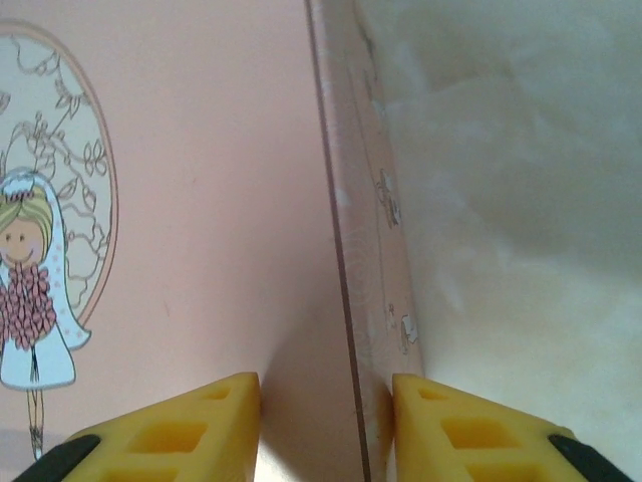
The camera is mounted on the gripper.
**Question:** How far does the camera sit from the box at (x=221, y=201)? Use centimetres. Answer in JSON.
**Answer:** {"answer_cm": 10.4}

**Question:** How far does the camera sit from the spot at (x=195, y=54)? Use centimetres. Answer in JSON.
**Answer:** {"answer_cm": 10.5}

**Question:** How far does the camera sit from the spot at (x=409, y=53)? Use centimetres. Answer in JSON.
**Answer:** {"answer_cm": 16.7}

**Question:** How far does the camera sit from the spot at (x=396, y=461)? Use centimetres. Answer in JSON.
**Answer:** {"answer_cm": 8.6}

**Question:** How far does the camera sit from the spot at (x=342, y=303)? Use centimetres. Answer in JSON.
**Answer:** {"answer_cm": 9.0}

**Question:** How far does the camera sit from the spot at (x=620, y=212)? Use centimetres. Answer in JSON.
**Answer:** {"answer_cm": 14.0}

